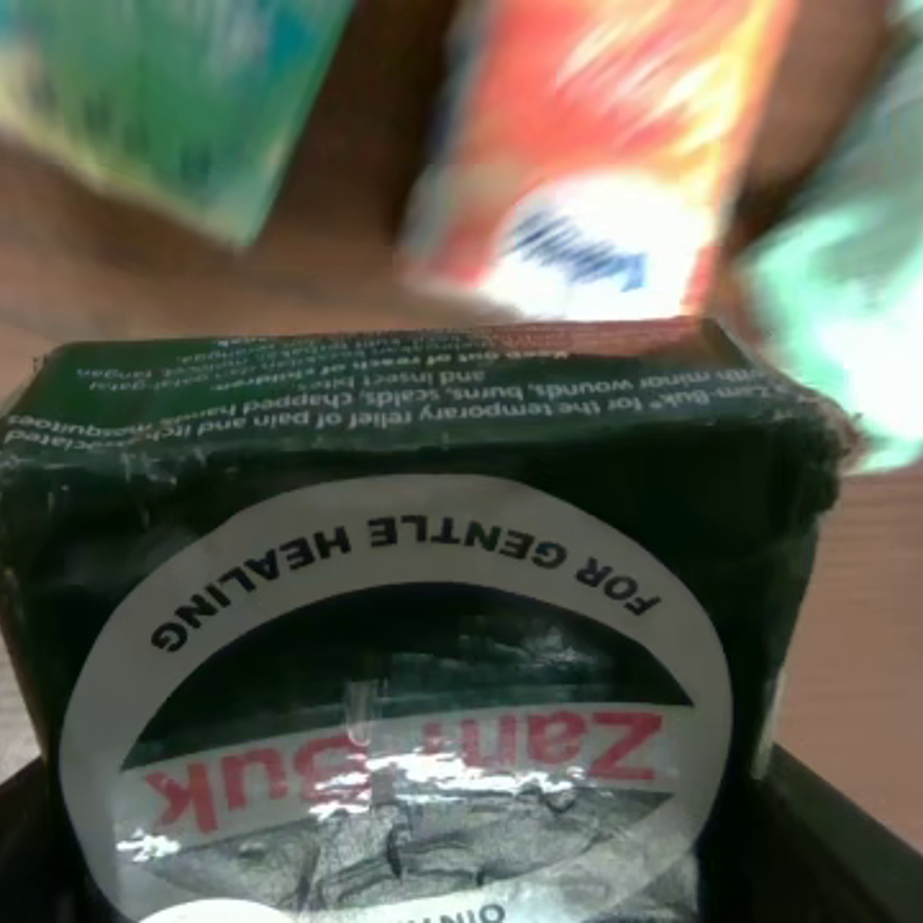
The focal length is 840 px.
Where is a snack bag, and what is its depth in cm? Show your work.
Location: (565, 219)
Edges: (451, 105), (732, 177)
Apparent size = sqrt((732 - 451)^2 + (177 - 105)^2) = 290 px
Physical size: about 5.5 cm
Depth = focal length * physical size / apparent size = 840 * 5.5 / 290 = 15.9 cm
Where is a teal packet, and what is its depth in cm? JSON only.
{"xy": [155, 91], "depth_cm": 12.6}
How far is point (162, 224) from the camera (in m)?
0.160
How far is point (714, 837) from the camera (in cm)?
7.5
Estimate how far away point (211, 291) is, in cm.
16.5
